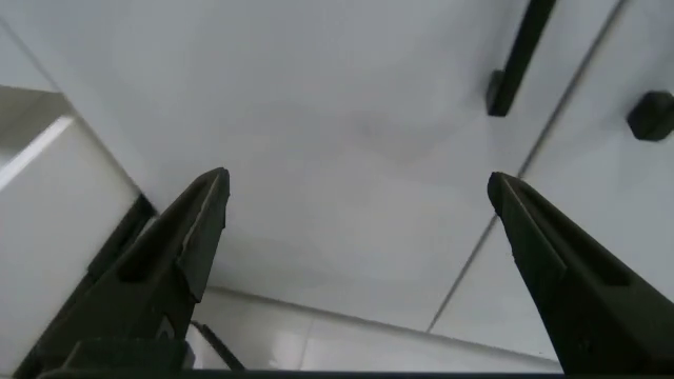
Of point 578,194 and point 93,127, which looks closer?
point 578,194

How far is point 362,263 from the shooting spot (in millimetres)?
418

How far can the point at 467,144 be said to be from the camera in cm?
24.2

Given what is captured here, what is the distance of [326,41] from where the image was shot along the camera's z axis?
0.715 feet

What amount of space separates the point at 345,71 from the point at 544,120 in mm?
128

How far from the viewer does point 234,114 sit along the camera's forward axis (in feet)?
0.967

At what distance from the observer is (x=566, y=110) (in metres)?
0.201

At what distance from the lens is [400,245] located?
1.195 feet

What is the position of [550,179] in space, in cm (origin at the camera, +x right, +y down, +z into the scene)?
(15.3, -0.6, 24.2)

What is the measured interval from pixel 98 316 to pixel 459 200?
26.7 cm

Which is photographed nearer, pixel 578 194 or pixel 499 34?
pixel 499 34

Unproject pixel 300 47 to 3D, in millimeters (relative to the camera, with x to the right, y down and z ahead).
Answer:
(-22, -93, 228)

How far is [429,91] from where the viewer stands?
21.9 centimetres

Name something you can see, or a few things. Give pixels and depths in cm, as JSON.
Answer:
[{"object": "black handle", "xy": [517, 58], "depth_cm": 16.4}]

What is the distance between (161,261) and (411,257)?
0.326 metres

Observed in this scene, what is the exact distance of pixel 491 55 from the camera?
19.1 centimetres

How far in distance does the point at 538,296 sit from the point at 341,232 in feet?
0.948

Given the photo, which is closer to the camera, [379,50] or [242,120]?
[379,50]
